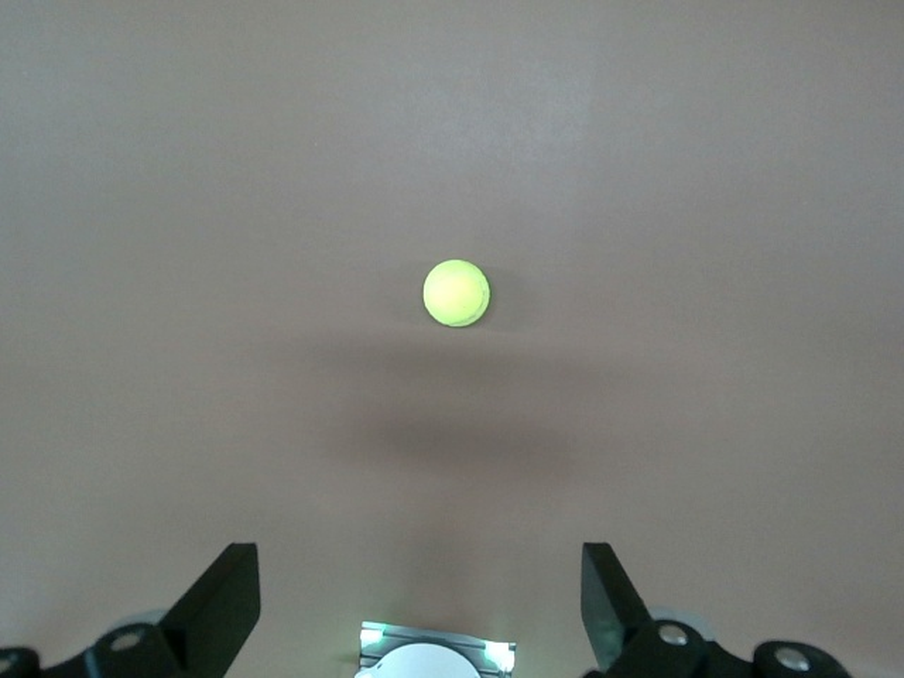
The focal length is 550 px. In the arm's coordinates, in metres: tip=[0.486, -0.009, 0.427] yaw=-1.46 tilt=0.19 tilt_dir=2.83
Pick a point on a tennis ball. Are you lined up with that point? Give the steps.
Tennis ball: at (456, 288)
Spot straight below the gripper: (475, 308)
Gap right in the image ~ -0.018 m
Gap up in the image ~ 0.020 m
Image right, in the arm's axes = (cos(yaw), sin(yaw)) = (cos(-1.46), sin(-1.46)) = (0.111, -0.994)
Image up, in the arm's axes = (-sin(yaw), cos(yaw)) = (0.994, 0.111)
Move = gap right * image right + gap up * image up = -0.018 * (0.111, -0.994) + 0.020 * (0.994, 0.111) = (0.018, 0.020) m
Target = tip + move = (0.486, -0.009) + (0.018, 0.020) = (0.504, 0.011) m
Distance to move = sqrt(0.018**2 + 0.020**2) = 0.027 m
Lined up (within 0.02 m)? 0.027 >= 0.02, so no
